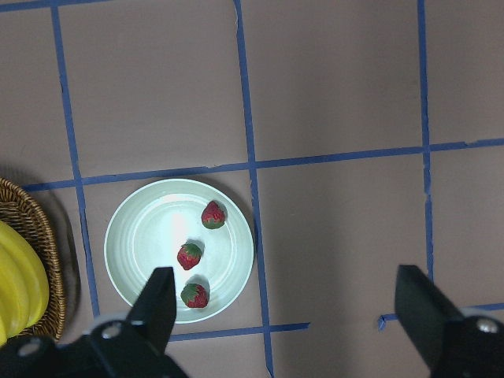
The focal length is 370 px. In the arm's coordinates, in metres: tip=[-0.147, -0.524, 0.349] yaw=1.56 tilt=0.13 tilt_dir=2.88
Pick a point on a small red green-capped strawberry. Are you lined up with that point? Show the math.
Small red green-capped strawberry: at (194, 297)
Where the gripper would land: (264, 196)
Error right in the image: about -0.095 m
Error up in the image: about -0.131 m
Image right, in the arm's axes = (cos(yaw), sin(yaw)) = (cos(1.56), sin(1.56)) = (0.011, 1.000)
Image up, in the arm's axes = (-sin(yaw), cos(yaw)) = (-1.000, 0.011)
Move = error right * image right + error up * image up = -0.095 * (0.011, 1.000) + (-0.131) * (-1.000, 0.011) = (0.130, -0.096) m
Target = tip + move = (-0.147, -0.524) + (0.130, -0.096) = (-0.017, -0.620) m
Length of the move = sqrt(0.130^2 + (-0.096)^2) = 0.162 m
Lined up (within 0.02 m)? 0.162 >= 0.02, so no
